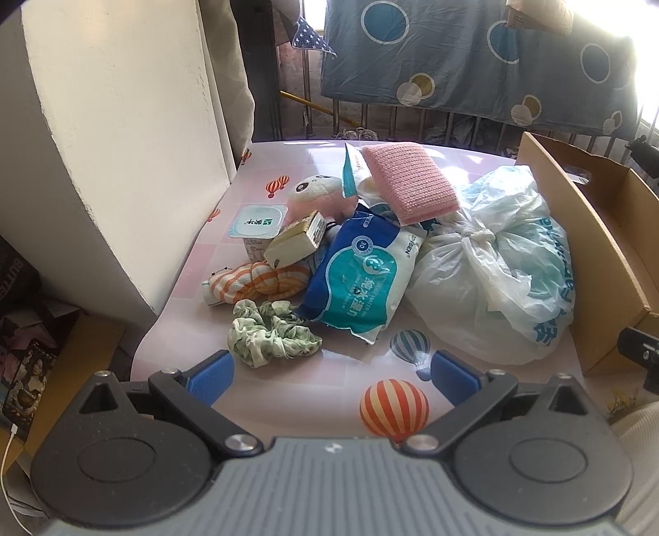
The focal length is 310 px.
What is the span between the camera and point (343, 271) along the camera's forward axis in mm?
303

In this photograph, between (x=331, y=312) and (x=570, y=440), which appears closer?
(x=570, y=440)

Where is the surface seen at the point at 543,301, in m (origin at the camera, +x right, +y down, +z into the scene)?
(0.201, 0.018, 0.247)

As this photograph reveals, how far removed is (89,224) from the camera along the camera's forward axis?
0.24 metres

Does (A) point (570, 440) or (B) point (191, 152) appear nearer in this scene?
(A) point (570, 440)

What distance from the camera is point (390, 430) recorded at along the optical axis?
0.24m

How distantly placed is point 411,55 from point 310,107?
0.59 meters

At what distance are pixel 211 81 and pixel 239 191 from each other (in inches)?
8.01

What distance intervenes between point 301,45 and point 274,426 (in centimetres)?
90.5

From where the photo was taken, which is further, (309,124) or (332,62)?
(309,124)

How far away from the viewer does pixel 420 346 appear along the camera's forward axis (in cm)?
29.9

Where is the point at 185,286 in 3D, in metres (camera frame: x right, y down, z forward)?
(-0.193, 0.005, 0.370)

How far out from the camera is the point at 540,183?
367 mm

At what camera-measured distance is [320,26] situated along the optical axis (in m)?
1.07

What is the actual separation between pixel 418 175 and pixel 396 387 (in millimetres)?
226

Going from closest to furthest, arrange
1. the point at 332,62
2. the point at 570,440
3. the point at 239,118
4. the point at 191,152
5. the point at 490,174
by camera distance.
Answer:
the point at 570,440, the point at 490,174, the point at 191,152, the point at 239,118, the point at 332,62

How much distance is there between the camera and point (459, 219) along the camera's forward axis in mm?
319

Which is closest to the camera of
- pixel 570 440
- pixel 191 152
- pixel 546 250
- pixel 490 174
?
pixel 570 440

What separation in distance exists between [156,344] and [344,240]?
24.2cm

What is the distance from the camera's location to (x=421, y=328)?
1.024ft

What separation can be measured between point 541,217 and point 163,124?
47.6 cm

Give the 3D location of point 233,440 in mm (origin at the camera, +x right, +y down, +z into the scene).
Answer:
(-23, 36, 62)

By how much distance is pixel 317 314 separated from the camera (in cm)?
30.1
